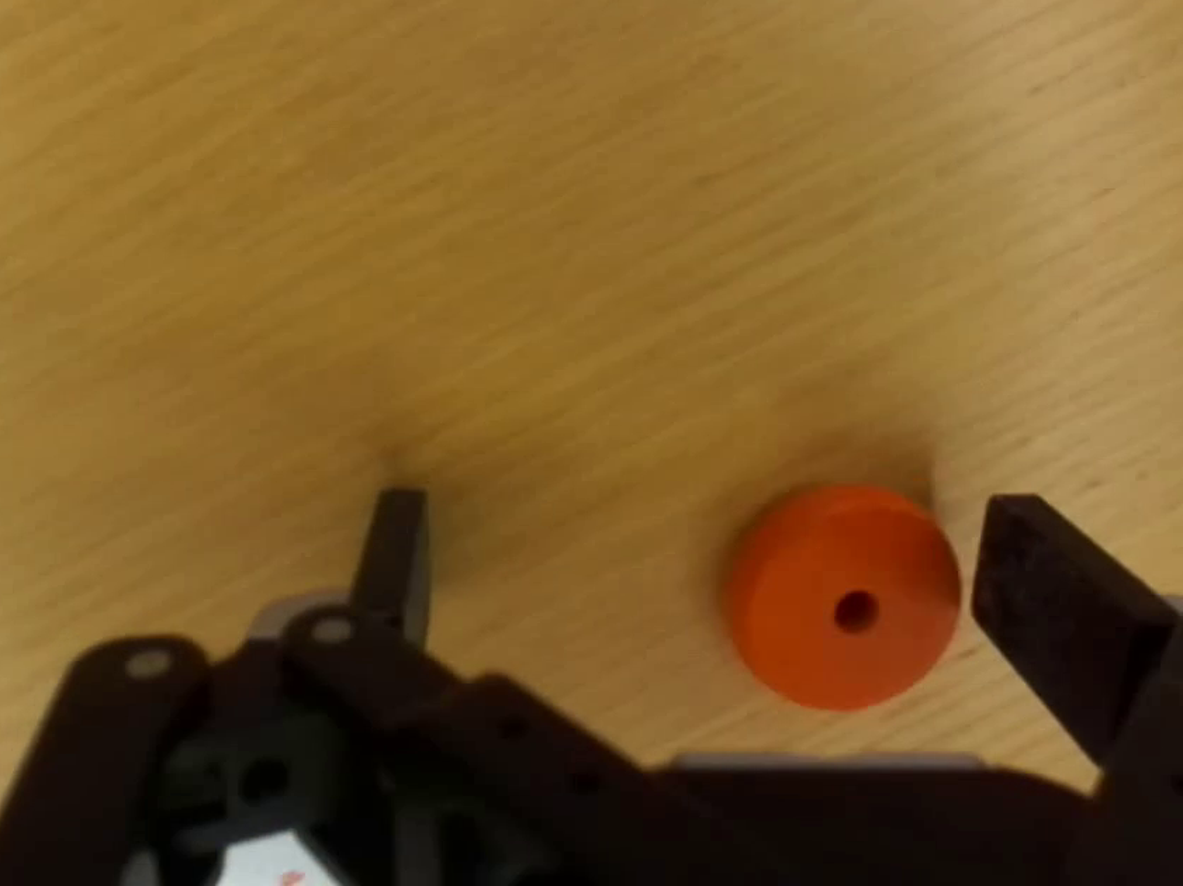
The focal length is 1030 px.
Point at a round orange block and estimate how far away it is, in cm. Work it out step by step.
Position in the image: (848, 585)
Edges: (725, 597), (960, 597)
Span in the image = 960 − 725 = 235 px
Real span ≈ 3.7 cm
Distance from the camera = focal length × real span ÷ span in the image = 1030 × 3.7 ÷ 235 = 16.2 cm
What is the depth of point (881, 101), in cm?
15.3
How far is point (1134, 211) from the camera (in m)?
0.16
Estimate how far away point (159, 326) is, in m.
0.15
